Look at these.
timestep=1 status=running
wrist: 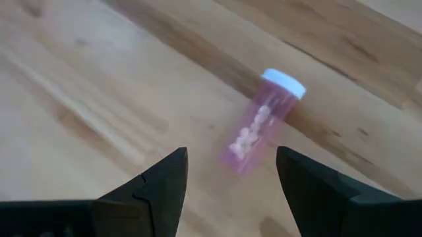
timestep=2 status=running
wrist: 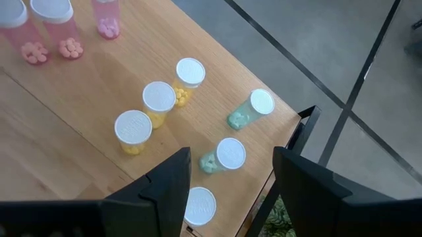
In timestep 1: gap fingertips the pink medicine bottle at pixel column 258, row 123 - 44 millimetres
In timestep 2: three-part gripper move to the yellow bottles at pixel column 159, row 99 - left 54 millimetres, up 11 millimetres, forward 69 millimetres
